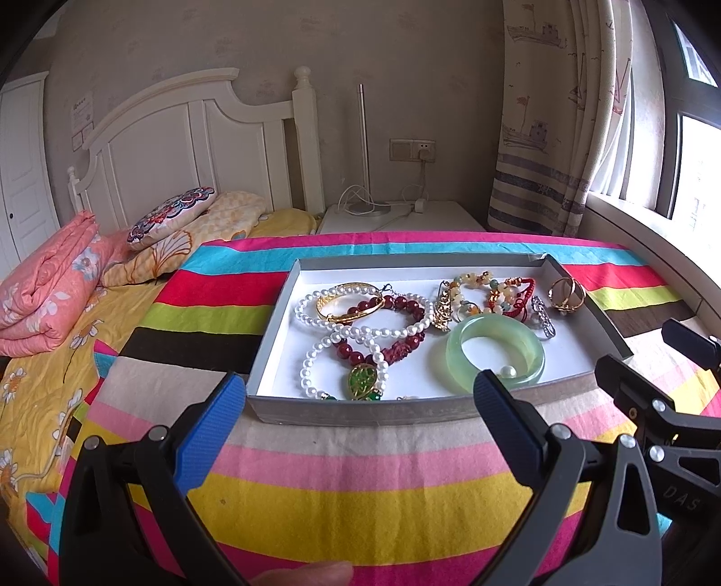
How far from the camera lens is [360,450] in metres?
0.15

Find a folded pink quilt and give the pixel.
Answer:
(50, 289)

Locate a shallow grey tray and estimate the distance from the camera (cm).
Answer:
(280, 329), 21.4 cm

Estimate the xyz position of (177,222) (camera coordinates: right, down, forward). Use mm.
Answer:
(-561, -231, 704)

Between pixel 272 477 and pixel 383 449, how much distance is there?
69mm

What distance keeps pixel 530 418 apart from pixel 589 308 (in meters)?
0.21

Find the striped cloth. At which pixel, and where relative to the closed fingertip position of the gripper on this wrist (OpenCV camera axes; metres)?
[361, 478], offset (0.001, 0.067, 0.002)

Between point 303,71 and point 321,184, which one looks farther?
point 321,184

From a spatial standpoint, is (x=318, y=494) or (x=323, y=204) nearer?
(x=318, y=494)

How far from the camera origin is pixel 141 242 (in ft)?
2.24

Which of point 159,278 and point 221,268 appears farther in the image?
point 159,278

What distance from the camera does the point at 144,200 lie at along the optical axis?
967mm

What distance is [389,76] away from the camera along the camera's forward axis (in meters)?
0.76

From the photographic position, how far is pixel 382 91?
79.7 centimetres

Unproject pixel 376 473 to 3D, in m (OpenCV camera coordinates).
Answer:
(0.010, 0.100, 0.135)

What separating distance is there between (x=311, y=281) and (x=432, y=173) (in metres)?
0.89

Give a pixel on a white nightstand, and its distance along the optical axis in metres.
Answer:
(397, 219), 0.852 metres

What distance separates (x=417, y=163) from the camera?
955 millimetres

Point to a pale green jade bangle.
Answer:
[496, 354]

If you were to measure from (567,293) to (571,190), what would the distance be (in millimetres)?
461

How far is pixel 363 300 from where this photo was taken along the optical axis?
24.7 centimetres

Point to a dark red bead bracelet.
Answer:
(397, 350)

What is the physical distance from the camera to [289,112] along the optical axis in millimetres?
811
